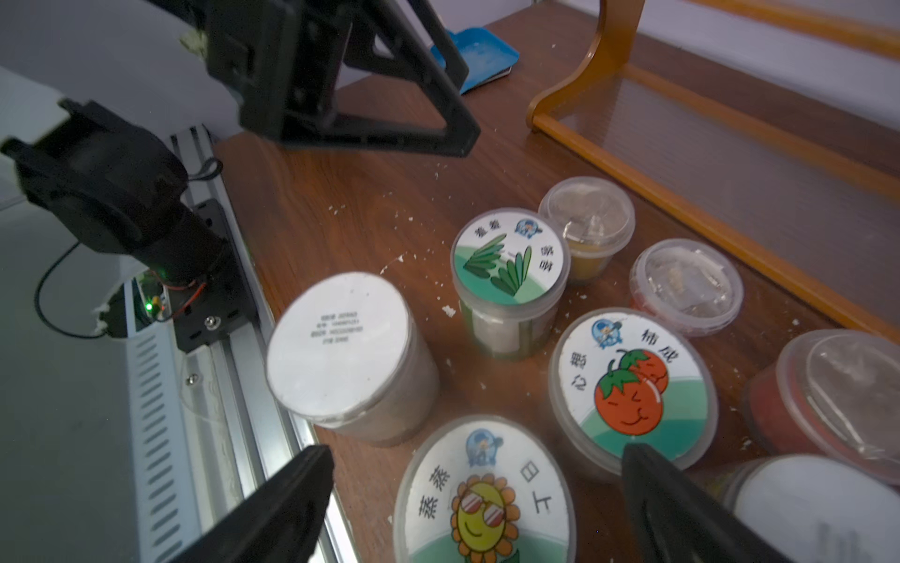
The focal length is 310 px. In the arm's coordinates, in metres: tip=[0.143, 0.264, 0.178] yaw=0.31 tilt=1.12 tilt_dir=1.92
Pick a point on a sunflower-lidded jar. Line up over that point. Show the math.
Sunflower-lidded jar: at (481, 492)
Going straight down, the gripper lands at: (474, 491)
Error right in the image ≈ 0.003 m
Error up in the image ≈ 0.000 m
Image right, in the arm's axes = (cos(yaw), sin(yaw)) = (cos(0.31), sin(0.31)) = (0.952, 0.305)
Image up, in the arm's axes = (-sin(yaw), cos(yaw)) = (-0.305, 0.952)
Move = error right × image right + error up × image up = 0.003 × (0.952, 0.305) + 0.000 × (-0.305, 0.952) = (0.003, 0.001) m
Goal = tip + move = (0.143, 0.264) + (0.003, 0.001) = (0.146, 0.265) m
Length of the move = √(0.003² + 0.001²) = 0.003 m
Lined up before the move (within 0.02 m)? 0.003 < 0.02, so yes
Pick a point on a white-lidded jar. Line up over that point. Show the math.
White-lidded jar: at (340, 346)
Going straight down, the gripper lands at: (474, 491)
Error right in the image ≈ -0.072 m
Error up in the image ≈ 0.061 m
Image right, in the arm's axes = (cos(yaw), sin(yaw)) = (cos(0.31), sin(0.31)) = (0.952, 0.305)
Image up, in the arm's axes = (-sin(yaw), cos(yaw)) = (-0.305, 0.952)
Move = error right × image right + error up × image up = -0.072 × (0.952, 0.305) + 0.061 × (-0.305, 0.952) = (-0.087, 0.036) m
Goal = tip + move = (0.143, 0.264) + (-0.087, 0.036) = (0.056, 0.300) m
Length of the move = √((-0.087)² + 0.036²) = 0.094 m
Lined up before the move (within 0.02 m)? 0.094 ≥ 0.02, so no
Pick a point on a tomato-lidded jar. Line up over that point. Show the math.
Tomato-lidded jar: at (633, 385)
Going straight down, the gripper lands at: (474, 491)
Error right in the image ≈ 0.086 m
Error up in the image ≈ 0.046 m
Image right, in the arm's axes = (cos(yaw), sin(yaw)) = (cos(0.31), sin(0.31)) = (0.952, 0.305)
Image up, in the arm's axes = (-sin(yaw), cos(yaw)) = (-0.305, 0.952)
Move = error right × image right + error up × image up = 0.086 × (0.952, 0.305) + 0.046 × (-0.305, 0.952) = (0.068, 0.070) m
Goal = tip + move = (0.143, 0.264) + (0.068, 0.070) = (0.211, 0.334) m
Length of the move = √(0.068² + 0.070²) = 0.098 m
Lined up before the move (within 0.02 m)? 0.098 ≥ 0.02, so no
